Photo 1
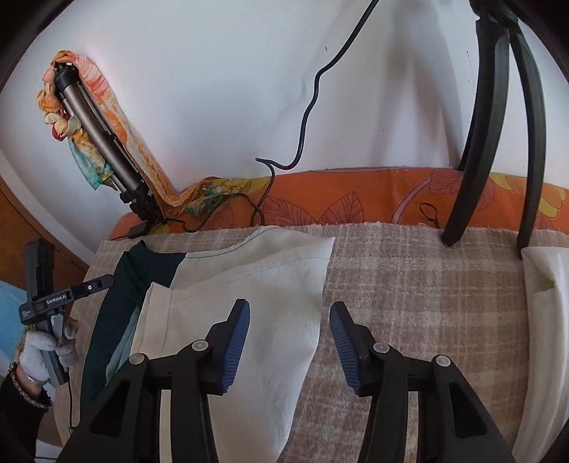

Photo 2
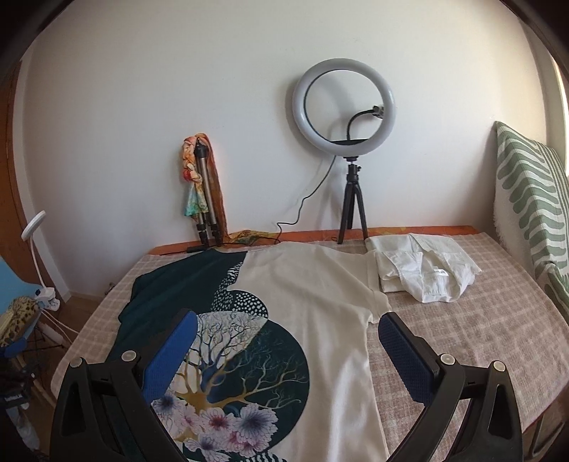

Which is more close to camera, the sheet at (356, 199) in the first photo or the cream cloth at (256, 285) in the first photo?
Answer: the cream cloth
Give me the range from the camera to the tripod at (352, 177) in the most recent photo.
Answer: approx. 20.2 in
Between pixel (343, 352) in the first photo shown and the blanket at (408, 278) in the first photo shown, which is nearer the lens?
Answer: pixel (343, 352) in the first photo shown
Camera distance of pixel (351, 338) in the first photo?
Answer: approx. 3.2 in
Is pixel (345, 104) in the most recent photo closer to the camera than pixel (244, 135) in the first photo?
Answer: nope
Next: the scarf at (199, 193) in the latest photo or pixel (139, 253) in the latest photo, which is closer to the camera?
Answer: the scarf at (199, 193) in the latest photo
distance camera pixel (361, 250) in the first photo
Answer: approx. 6.0 in
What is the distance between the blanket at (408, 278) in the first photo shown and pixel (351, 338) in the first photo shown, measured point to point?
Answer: approx. 2.9 in
